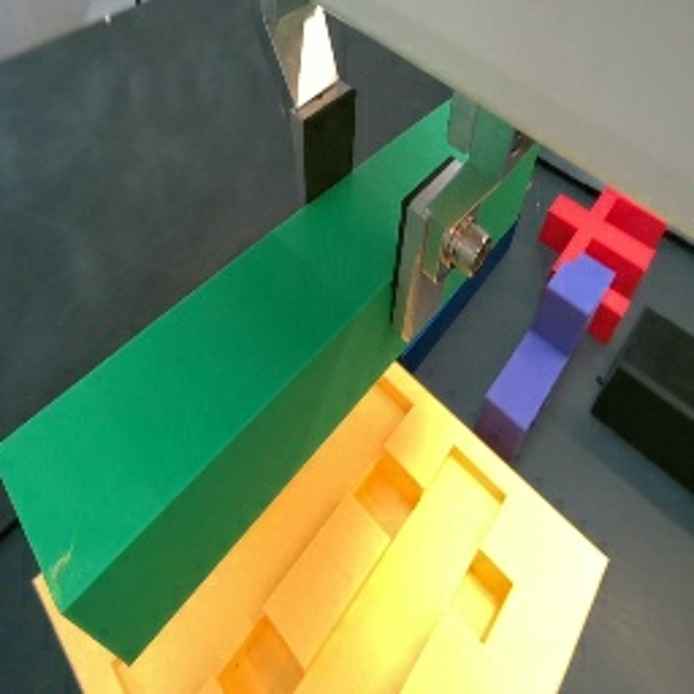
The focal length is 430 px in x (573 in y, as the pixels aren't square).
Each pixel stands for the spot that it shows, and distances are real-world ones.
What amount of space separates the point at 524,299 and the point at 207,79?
0.337 meters

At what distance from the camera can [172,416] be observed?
100 mm

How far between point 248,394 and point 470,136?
0.239ft

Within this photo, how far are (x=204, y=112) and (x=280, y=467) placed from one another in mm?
329

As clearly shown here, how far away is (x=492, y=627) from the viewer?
239mm

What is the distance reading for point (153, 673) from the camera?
220 mm

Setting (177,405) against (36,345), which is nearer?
(177,405)

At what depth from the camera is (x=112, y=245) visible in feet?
1.083

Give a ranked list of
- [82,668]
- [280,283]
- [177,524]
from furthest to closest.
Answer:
[82,668], [280,283], [177,524]

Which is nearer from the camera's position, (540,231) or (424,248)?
(424,248)

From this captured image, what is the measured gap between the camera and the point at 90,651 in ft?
0.701

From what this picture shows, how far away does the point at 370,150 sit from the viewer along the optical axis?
479 millimetres

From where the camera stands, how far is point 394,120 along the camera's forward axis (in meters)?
0.502

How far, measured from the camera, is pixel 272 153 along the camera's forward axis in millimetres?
409

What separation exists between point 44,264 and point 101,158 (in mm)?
75

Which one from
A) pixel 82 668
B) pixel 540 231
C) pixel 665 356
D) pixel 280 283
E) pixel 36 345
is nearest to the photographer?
pixel 280 283

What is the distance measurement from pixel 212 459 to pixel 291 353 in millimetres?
28

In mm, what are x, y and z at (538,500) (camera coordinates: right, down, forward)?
(123, 69, 260)

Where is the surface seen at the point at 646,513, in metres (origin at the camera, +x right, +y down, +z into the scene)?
(0.230, 0.092, 0.314)

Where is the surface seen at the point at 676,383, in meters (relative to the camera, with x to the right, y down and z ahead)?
(0.288, 0.021, 0.358)

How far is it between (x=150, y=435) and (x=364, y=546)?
17.3cm

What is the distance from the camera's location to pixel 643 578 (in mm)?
291

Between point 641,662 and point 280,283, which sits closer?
point 280,283
